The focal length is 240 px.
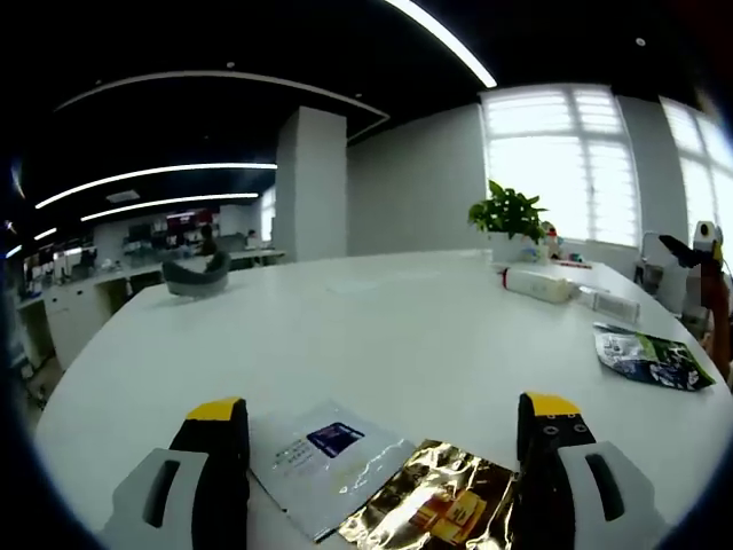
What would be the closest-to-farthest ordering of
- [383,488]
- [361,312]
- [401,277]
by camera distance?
1. [383,488]
2. [361,312]
3. [401,277]

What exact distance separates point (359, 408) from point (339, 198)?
9.753 ft

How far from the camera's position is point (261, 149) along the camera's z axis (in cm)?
354.9

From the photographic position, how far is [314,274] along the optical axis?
1.932 feet

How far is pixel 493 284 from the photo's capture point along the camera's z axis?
450 mm

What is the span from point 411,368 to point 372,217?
3471 mm

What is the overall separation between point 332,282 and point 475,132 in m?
2.653

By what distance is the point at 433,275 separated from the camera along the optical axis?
1.833ft

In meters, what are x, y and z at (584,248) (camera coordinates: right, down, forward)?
(1.901, -0.380, 1.613)

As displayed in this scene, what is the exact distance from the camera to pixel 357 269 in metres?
0.658

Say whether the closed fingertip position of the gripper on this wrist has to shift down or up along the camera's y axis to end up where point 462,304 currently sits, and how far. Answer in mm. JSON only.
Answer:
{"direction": "up", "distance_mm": 30}

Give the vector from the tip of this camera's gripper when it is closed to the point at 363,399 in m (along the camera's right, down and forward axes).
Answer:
(-0.006, 0.013, 0.007)

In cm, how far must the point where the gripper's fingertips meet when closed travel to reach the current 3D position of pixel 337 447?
4.1

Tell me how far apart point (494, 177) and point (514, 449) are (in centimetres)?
271.7

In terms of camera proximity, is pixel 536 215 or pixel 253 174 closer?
pixel 536 215

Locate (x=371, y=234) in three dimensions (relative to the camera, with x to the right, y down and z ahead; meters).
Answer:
(-0.102, -0.809, 3.521)

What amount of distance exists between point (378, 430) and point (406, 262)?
75.8 centimetres

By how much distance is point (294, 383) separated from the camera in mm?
143

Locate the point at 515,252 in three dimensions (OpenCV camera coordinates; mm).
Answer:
(591, -157, 918)

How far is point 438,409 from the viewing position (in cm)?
11.9

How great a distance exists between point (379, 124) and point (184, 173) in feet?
13.161

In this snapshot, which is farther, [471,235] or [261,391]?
[471,235]

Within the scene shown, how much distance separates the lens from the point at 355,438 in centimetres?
10.0

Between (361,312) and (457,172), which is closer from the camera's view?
(361,312)

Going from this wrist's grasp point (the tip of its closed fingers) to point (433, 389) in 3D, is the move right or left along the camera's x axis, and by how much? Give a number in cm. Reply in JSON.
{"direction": "right", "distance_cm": 3.6}

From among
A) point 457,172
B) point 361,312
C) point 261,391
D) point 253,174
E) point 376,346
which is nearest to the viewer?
point 261,391

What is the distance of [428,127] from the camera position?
8.249 feet
